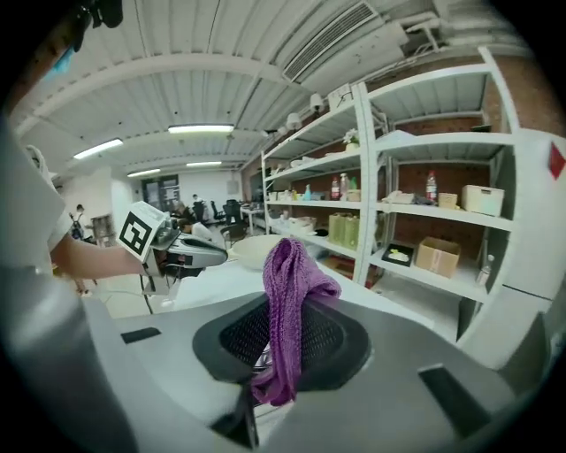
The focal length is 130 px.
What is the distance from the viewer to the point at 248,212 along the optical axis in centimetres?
368.9

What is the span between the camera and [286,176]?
2079mm

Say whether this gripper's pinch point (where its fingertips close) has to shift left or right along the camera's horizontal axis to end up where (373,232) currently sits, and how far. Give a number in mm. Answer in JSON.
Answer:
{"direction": "right", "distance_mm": 699}

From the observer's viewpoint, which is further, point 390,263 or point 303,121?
point 303,121

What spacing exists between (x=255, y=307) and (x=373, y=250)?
47.83 inches

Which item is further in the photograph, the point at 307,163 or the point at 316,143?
the point at 316,143

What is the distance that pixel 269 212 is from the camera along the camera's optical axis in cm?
232.2

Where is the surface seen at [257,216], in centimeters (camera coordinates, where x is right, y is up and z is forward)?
(-81.1, 36.7, 422.2)

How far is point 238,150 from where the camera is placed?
4385 millimetres

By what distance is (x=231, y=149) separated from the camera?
4.135 m

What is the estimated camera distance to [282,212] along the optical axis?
2.368 meters

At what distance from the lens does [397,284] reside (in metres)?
1.102

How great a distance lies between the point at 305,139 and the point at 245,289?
187.3 cm

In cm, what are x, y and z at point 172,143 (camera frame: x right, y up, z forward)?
(-306.9, 232.4, 270.7)

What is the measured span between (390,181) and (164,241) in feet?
5.571

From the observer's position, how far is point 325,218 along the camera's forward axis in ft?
7.030

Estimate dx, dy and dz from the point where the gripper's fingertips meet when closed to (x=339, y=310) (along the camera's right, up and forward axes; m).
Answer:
(0.039, 0.007, -0.041)

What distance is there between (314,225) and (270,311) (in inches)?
73.69

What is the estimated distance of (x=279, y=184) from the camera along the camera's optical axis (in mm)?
2726

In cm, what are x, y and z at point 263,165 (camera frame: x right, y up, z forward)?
(-38.5, 120.5, 241.9)

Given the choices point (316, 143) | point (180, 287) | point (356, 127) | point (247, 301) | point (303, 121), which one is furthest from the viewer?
point (303, 121)

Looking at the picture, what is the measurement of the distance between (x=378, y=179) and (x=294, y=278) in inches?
68.47

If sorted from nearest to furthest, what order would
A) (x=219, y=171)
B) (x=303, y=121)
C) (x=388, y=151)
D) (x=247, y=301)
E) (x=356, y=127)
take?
1. (x=247, y=301)
2. (x=388, y=151)
3. (x=356, y=127)
4. (x=303, y=121)
5. (x=219, y=171)

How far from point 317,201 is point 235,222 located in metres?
3.002

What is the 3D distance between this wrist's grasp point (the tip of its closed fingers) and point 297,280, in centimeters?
3.0

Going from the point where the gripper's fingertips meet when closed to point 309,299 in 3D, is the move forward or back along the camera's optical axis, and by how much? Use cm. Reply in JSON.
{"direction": "back", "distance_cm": 2.3}

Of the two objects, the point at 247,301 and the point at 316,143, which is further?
the point at 316,143
